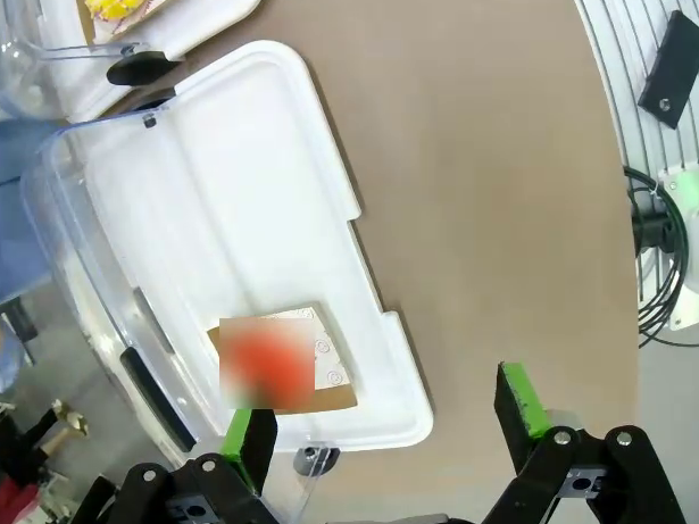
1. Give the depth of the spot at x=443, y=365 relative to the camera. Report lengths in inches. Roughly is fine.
The distance between the lens and the spot at x=443, y=365 is 17 inches.
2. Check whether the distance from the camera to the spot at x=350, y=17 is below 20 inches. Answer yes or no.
yes
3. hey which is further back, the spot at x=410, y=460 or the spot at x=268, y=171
Between the spot at x=410, y=460 and the spot at x=268, y=171, the more distant from the lens is the spot at x=410, y=460.
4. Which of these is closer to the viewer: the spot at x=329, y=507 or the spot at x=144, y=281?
When the spot at x=329, y=507 and the spot at x=144, y=281 are compared by distance to the camera, the closer is the spot at x=144, y=281.
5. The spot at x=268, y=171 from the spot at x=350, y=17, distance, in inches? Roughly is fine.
A string stretched from the spot at x=268, y=171 to the spot at x=350, y=17 would measure 6 inches.
